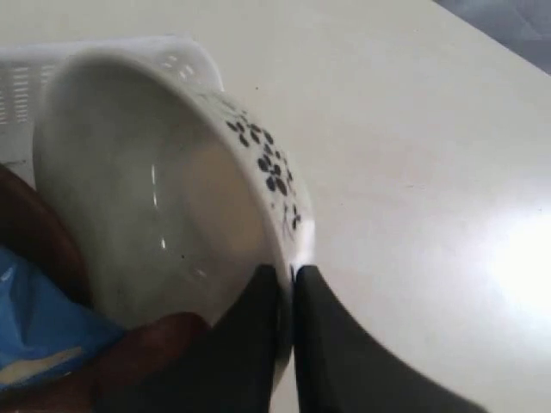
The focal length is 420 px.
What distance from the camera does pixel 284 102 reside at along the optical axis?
11.99 inches

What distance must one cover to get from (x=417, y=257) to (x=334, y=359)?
0.309 metres

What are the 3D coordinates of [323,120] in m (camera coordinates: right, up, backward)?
(0.037, 0.052, -0.320)

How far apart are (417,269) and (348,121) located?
0.450 feet

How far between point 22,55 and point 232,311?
0.647 feet

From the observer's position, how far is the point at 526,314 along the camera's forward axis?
426 millimetres

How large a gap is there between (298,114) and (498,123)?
236 mm

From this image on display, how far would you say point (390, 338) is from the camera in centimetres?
33.7

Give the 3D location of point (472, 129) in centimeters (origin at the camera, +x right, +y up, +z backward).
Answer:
(18.7, 5.7, -40.5)

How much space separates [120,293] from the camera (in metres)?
0.192

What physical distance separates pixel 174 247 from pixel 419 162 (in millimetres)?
247

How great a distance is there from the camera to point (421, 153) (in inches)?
14.53

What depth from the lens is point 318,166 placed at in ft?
1.033

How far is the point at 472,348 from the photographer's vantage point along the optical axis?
38.3cm

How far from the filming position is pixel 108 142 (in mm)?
184

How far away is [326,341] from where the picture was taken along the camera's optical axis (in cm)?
7.7

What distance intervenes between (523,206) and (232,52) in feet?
1.098

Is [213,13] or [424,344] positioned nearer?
[213,13]

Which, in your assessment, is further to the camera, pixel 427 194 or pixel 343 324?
pixel 427 194

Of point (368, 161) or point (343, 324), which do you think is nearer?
point (343, 324)

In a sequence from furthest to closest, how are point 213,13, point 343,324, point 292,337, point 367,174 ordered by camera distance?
point 367,174 > point 213,13 > point 292,337 > point 343,324

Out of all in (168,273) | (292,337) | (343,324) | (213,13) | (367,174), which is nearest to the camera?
(343,324)

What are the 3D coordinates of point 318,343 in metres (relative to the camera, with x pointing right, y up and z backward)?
(0.008, -0.028, -0.077)
